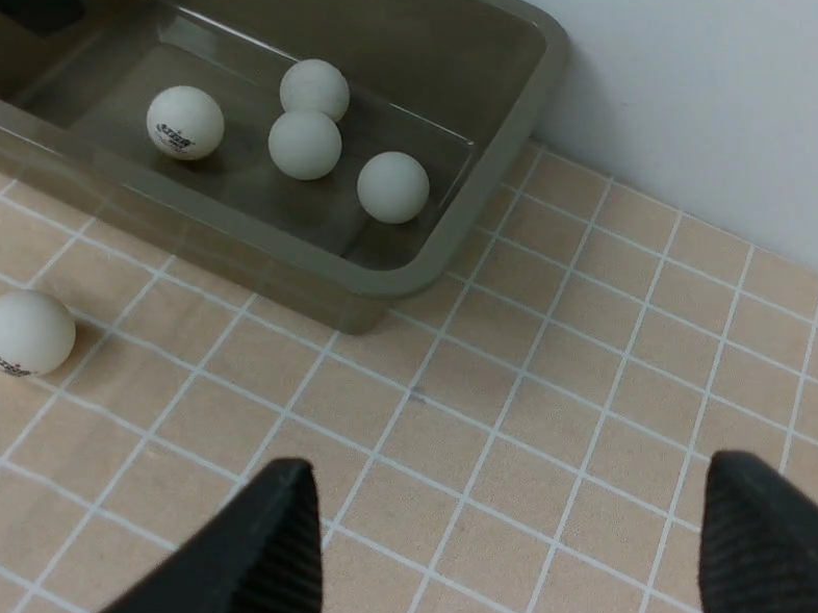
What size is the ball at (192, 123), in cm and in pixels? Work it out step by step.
Real size ≈ 4.1 cm
Opposite edges: (147, 123), (224, 123)
Apparent size = 224 − 147 = 77 px
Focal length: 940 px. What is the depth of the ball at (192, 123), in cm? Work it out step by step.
Depth = focal length × real size ÷ apparent size = 940 × 4.1 ÷ 77 = 50.1 cm
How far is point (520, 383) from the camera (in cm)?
49.6
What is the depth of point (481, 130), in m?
0.587
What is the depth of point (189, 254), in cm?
49.0
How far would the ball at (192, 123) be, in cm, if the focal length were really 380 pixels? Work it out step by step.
Depth = focal length × real size ÷ apparent size = 380 × 4.1 ÷ 77 = 20.2 cm
